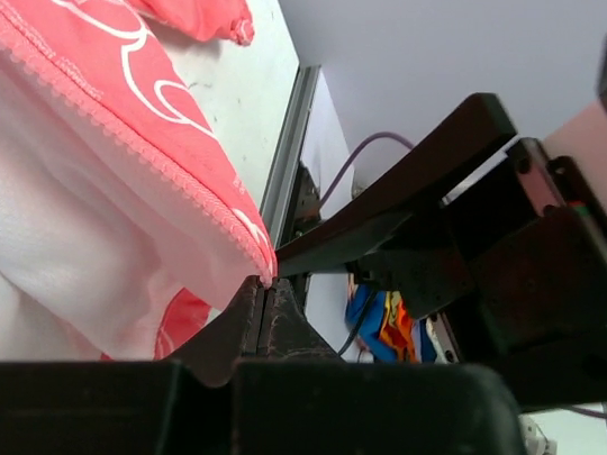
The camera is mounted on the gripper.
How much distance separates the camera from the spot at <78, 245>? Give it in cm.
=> 17.4 cm
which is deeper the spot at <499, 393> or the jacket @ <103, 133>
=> The jacket @ <103, 133>
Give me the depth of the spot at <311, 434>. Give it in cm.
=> 3.1 cm
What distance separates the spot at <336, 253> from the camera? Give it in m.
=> 0.209 m
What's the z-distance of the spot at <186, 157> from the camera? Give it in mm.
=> 129 mm
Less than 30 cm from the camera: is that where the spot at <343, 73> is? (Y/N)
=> N
